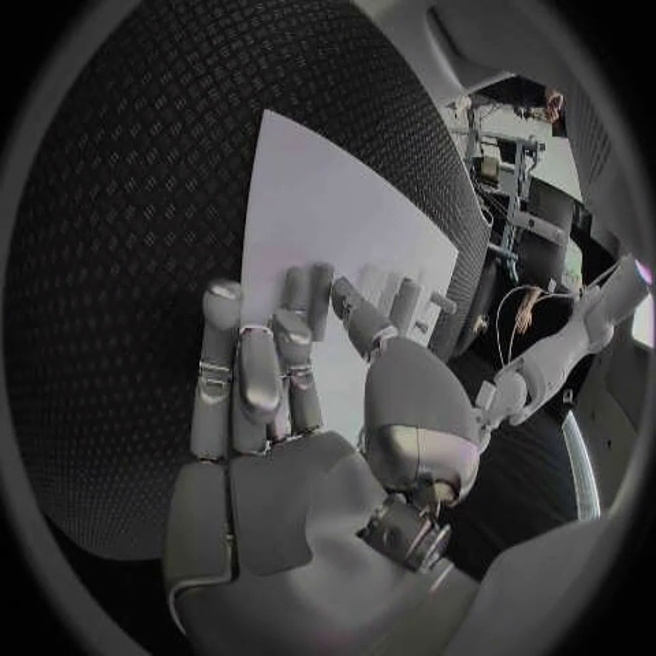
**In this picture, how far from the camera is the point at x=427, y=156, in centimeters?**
17 cm or so.

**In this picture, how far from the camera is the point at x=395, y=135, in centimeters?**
13 cm, roughly.

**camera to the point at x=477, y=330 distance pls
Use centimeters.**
127 cm.

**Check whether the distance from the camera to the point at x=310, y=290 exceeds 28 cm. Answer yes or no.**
No.

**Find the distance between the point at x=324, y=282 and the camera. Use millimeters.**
Somewhere near 138 mm.

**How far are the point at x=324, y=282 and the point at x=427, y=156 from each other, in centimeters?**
About 19 cm.

